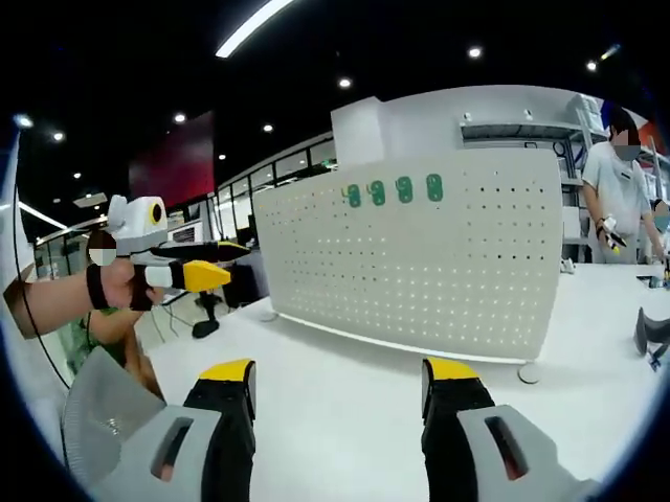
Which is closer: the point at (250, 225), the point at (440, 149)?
The point at (440, 149)
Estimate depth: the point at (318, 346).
Approx. 47.9 centimetres
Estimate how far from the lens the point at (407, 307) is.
Approx. 40.1 centimetres
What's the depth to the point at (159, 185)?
Approx. 65.8 centimetres
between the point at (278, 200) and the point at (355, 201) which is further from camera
The point at (278, 200)
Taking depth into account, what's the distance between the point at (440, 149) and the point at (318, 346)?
Approx. 270.6 centimetres
